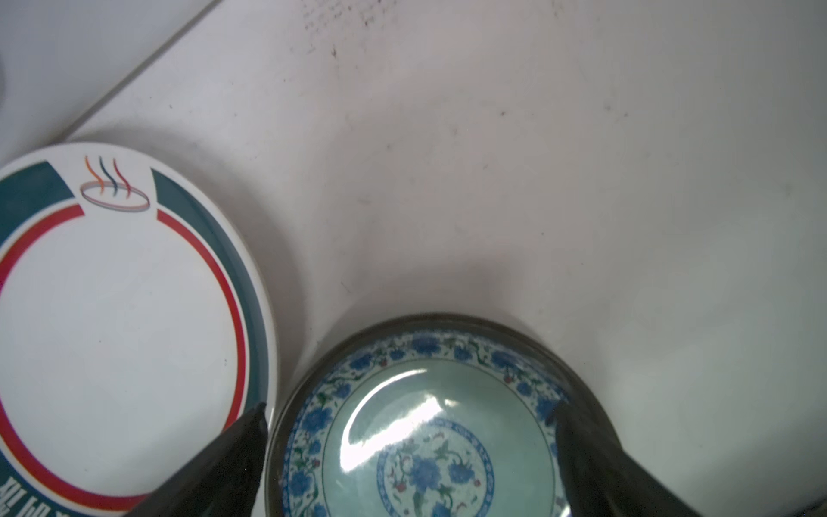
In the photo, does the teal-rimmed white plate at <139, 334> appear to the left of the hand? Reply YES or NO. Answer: YES
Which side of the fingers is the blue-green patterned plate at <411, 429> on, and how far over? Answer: 0.1 cm to the right
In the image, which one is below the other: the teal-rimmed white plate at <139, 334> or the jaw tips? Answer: the jaw tips
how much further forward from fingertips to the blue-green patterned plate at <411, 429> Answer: around 2.2 cm
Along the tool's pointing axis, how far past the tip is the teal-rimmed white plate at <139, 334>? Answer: around 5.0 cm
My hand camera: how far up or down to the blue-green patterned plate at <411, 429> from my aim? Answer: 3.8 cm down
